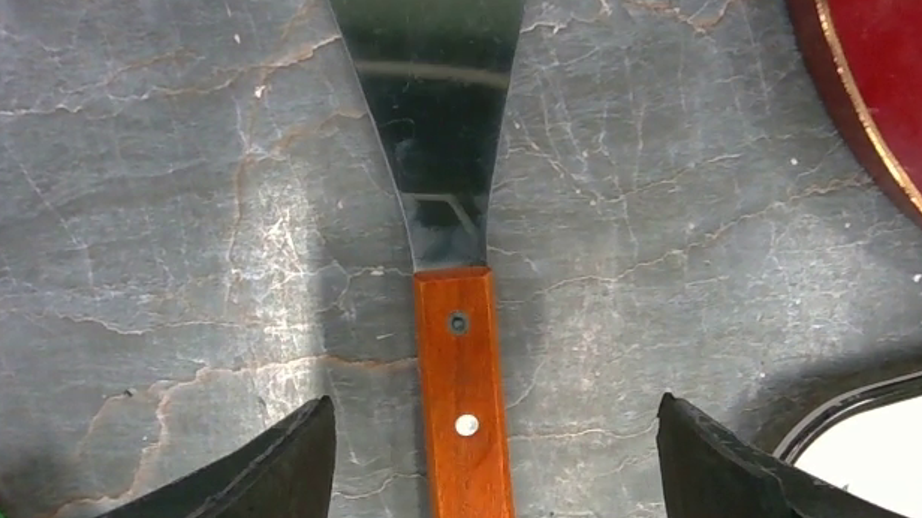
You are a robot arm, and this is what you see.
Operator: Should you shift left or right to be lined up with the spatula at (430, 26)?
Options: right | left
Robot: left
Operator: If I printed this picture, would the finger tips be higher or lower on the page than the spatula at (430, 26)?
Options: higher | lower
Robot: lower
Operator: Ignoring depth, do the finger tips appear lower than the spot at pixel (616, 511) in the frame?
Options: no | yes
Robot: no
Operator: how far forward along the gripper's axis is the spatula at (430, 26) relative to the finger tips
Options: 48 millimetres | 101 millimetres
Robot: 101 millimetres
